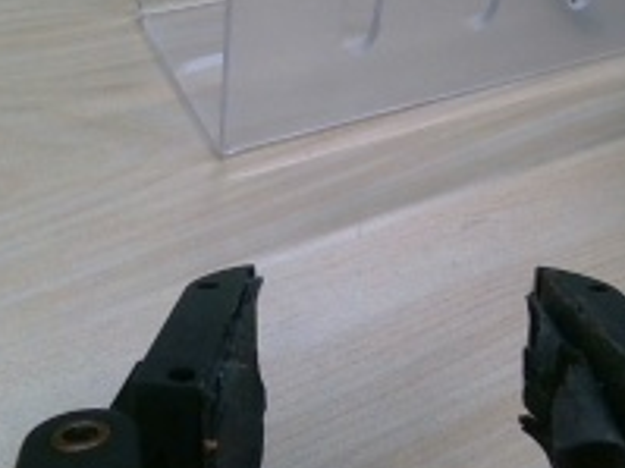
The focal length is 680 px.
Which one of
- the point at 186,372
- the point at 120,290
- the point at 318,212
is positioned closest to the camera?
the point at 186,372

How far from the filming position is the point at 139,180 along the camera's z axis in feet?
0.586

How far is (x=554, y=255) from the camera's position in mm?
183

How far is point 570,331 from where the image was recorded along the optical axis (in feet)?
0.305

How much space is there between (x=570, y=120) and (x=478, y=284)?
0.078m

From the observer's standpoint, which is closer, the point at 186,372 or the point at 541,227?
the point at 186,372

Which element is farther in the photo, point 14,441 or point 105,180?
point 105,180

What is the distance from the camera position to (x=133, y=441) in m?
0.069

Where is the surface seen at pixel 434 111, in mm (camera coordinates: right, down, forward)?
(38, -37, 212)

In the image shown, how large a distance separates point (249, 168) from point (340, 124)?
0.031 metres

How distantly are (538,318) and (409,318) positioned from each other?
5.9cm

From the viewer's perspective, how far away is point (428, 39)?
18.6 cm

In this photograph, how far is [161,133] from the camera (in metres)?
0.190

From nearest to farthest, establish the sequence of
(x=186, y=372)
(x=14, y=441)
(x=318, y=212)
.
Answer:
(x=186, y=372)
(x=14, y=441)
(x=318, y=212)

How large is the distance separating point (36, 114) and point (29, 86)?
12 mm

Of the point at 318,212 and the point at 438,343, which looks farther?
the point at 318,212

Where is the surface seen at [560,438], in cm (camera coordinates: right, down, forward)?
(3.2, 2.6, 8.4)

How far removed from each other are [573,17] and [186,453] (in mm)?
187

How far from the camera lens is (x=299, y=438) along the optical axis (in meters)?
0.141

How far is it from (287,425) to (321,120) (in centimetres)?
8.9

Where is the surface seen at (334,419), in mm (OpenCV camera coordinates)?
(5, 40, 145)

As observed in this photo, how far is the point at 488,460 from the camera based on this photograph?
144mm

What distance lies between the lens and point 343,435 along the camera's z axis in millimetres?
143
